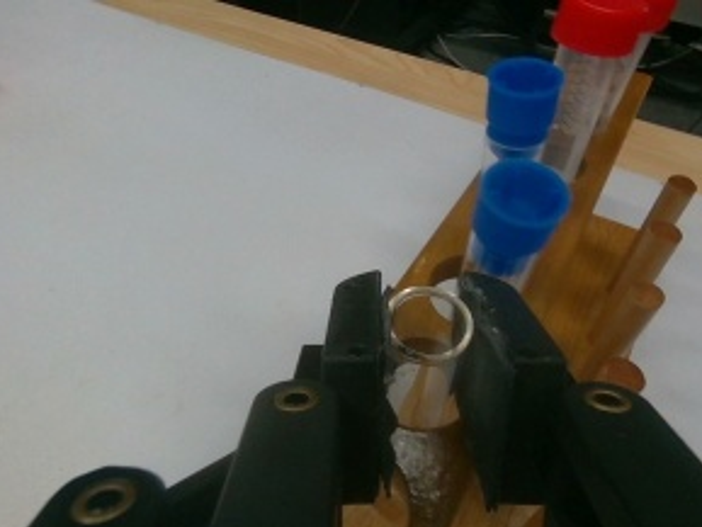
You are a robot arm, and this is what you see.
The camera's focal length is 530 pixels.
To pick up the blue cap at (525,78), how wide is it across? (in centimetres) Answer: ~1.4 cm
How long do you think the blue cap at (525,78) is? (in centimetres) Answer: ~2.0 cm
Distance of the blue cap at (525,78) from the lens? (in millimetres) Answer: ~118 mm
